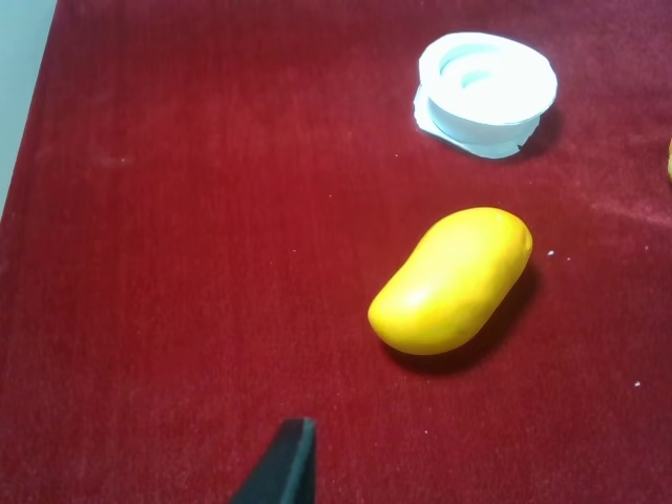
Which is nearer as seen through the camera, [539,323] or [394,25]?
[539,323]

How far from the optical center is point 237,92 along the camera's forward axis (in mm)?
435

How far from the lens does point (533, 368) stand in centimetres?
33.5

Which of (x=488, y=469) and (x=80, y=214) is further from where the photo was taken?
(x=80, y=214)

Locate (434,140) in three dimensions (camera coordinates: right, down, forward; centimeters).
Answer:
(6.1, -7.7, 42.2)

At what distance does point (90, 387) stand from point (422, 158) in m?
0.24

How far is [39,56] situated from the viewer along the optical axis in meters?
0.46

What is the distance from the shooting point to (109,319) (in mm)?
335

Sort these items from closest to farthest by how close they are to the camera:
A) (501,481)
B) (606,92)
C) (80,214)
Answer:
(501,481), (80,214), (606,92)

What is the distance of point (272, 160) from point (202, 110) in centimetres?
6.4

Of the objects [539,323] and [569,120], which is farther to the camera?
[569,120]

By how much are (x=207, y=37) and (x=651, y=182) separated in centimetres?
32.1

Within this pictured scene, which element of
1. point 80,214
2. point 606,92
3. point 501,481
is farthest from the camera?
point 606,92

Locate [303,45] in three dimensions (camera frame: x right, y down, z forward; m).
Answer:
(-0.028, -0.153, 0.465)

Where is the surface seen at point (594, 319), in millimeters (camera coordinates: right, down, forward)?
(139, 35, 353)

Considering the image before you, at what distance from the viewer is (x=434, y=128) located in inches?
16.77

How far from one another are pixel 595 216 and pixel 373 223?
0.14 metres

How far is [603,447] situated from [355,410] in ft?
0.40

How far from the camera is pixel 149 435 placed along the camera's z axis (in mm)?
304

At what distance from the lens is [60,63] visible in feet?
1.45

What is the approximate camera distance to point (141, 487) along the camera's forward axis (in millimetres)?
290

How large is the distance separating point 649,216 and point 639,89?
116 mm

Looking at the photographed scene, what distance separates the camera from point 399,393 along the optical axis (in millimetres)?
322
